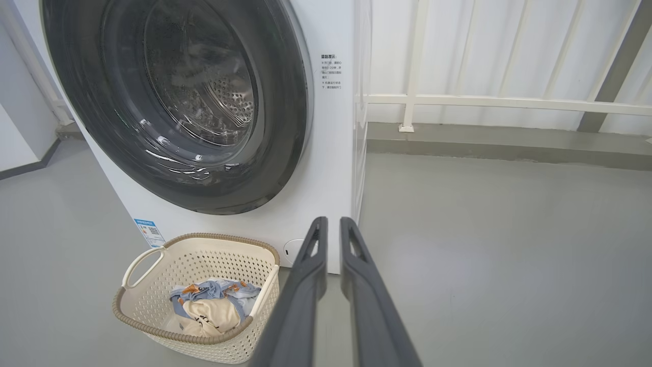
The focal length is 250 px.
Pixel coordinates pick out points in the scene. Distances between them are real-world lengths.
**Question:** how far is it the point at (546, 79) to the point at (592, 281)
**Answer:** The distance from the point at (546, 79) to the point at (592, 281) is 84.3 cm.

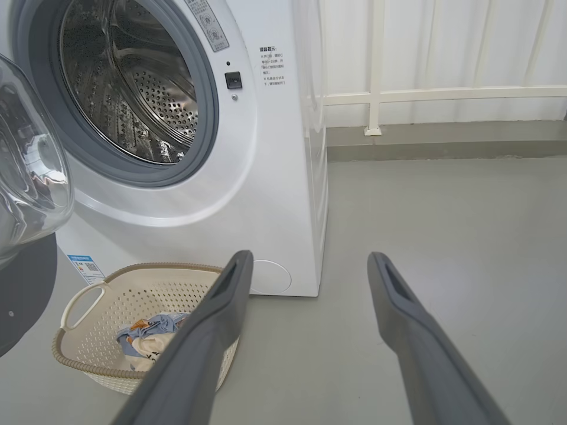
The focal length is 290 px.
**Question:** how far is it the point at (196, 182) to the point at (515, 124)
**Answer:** The distance from the point at (196, 182) to the point at (515, 124) is 124.6 cm.

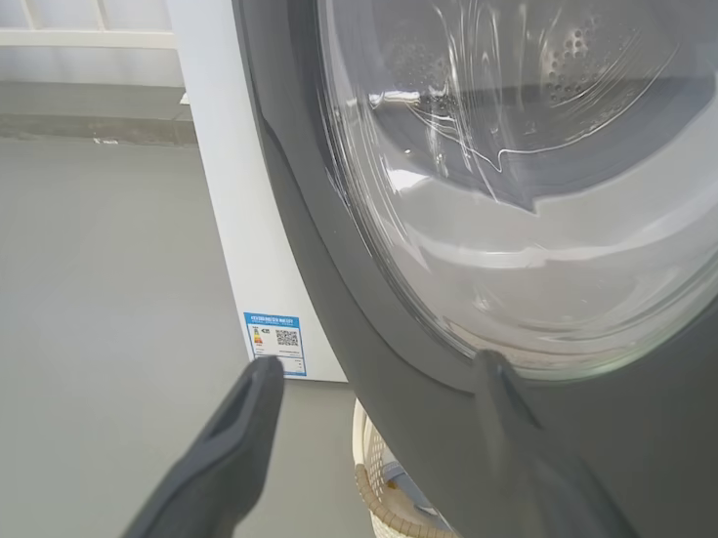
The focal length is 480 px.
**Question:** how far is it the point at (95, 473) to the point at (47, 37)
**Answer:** The distance from the point at (95, 473) to the point at (47, 37) is 107.4 cm.

